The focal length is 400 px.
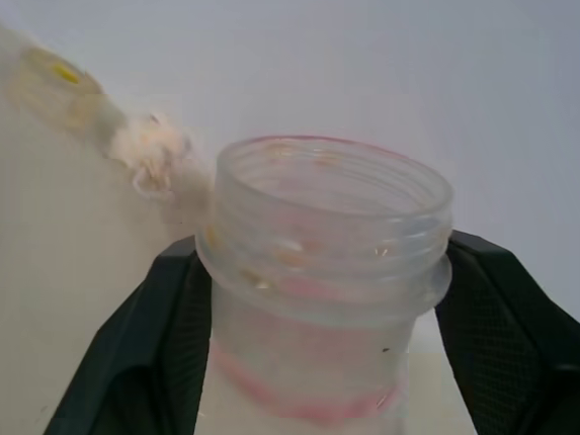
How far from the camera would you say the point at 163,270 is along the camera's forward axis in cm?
7.3

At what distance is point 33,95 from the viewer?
1.623 ft

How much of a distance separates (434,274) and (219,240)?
0.044 m

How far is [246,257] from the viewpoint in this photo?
77 millimetres

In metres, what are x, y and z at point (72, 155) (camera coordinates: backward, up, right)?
(-0.488, 0.079, -0.276)

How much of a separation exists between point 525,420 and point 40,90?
1.961 ft

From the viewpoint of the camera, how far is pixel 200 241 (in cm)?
8.2

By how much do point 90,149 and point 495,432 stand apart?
56.7 centimetres

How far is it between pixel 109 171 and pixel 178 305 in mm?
512

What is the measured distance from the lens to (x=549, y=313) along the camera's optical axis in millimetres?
66

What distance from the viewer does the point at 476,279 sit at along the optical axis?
0.075 meters

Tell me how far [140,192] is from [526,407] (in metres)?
0.529

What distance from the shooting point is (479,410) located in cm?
7.4

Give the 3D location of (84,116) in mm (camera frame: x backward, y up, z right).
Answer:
(-536, 140, -286)

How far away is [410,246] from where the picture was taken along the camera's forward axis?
79 mm

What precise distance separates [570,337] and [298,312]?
0.140 ft

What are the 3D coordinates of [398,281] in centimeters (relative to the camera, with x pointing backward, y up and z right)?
(-7.8, -1.2, 2.1)

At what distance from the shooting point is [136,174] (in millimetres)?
533
